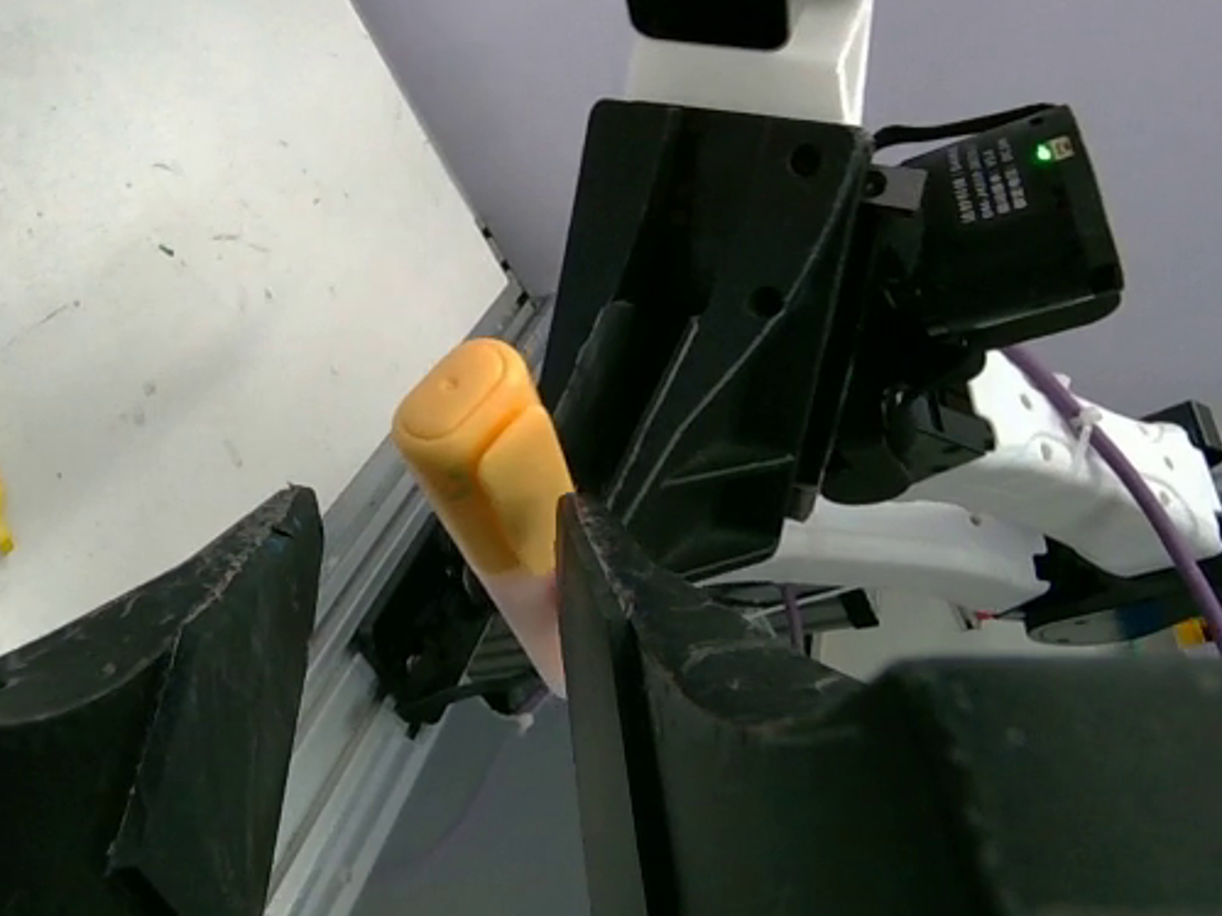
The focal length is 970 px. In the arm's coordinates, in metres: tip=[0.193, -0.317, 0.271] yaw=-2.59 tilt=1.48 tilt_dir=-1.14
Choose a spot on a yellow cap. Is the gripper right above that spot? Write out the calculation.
Yellow cap: pixel (473, 432)
Spot straight below the gripper: (434, 511)
Offset right in the picture ≈ -0.011 m, after correcting for the viewing angle (in raw pixels, the point is right of the landing spot)
Offset up in the picture ≈ 0.005 m
Picture right, in the arm's axes = (cos(yaw), sin(yaw)) = (cos(-2.59), sin(-2.59)) = (-0.852, -0.524)
Picture up, in the arm's axes = (-sin(yaw), cos(yaw)) = (0.524, -0.852)
Move = offset right × picture right + offset up × picture up = -0.011 × (-0.852, -0.524) + 0.005 × (0.524, -0.852) = (0.012, 0.002) m
Goal = tip + move = (0.193, -0.317) + (0.012, 0.002) = (0.205, -0.315) m
Distance to move = √(0.012² + 0.002²) = 0.012 m
Lined up (within 0.02 m)? 0.012 < 0.02, so yes
